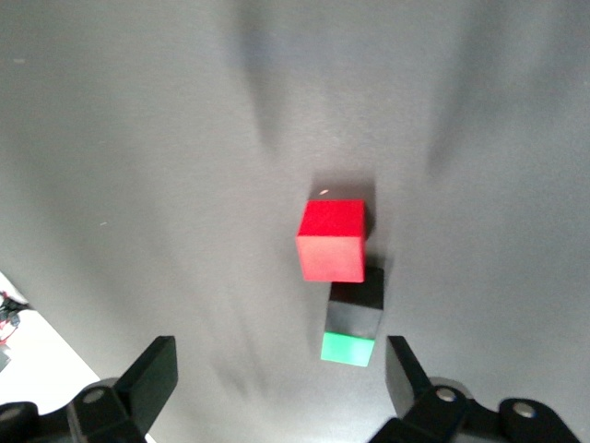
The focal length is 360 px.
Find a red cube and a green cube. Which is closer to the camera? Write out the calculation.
Red cube: at (330, 235), depth ≈ 18.6 cm
Green cube: at (341, 348), depth ≈ 24.3 cm
Compare the depths: 18.6 < 24.3
Closer: red cube
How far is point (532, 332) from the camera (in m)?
0.25
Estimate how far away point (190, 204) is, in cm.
23.5
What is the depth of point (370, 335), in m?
0.23
